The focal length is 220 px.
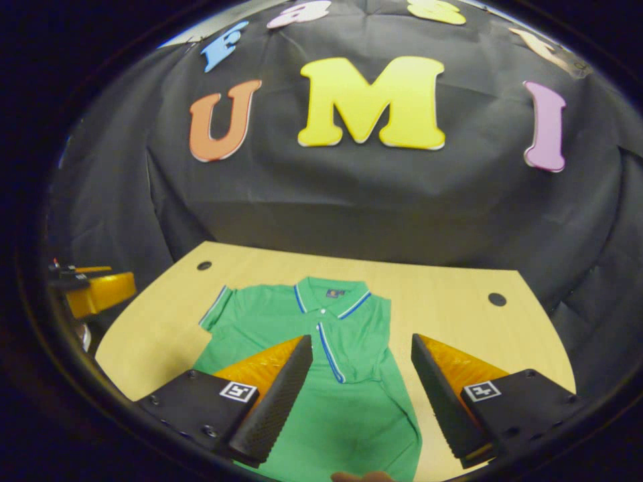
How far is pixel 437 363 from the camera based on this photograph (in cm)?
8.6

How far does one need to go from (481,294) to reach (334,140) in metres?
0.579

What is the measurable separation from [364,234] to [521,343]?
0.508 m

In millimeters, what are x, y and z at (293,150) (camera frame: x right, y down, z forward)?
(-82, -265, 510)

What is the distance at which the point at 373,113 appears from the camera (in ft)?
1.353

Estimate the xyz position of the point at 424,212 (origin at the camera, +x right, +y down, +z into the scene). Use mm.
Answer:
(252, -83, 484)

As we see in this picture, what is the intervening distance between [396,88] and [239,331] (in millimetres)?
705

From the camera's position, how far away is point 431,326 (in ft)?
1.204

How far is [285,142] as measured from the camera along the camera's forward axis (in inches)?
19.95

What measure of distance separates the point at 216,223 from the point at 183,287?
0.932ft

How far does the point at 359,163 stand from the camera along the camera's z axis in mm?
479

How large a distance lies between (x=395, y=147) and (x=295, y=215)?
0.332 meters

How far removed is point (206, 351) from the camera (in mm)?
329

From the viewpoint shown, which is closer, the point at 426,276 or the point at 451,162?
the point at 451,162

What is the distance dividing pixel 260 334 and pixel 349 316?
18.9 centimetres

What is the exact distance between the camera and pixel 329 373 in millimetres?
291

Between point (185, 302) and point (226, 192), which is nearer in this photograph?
point (185, 302)

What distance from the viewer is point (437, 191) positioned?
0.447 m

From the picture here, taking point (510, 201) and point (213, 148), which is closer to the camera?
point (510, 201)

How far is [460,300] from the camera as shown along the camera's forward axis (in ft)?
1.372

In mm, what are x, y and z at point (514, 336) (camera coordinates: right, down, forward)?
(398, 235, 272)
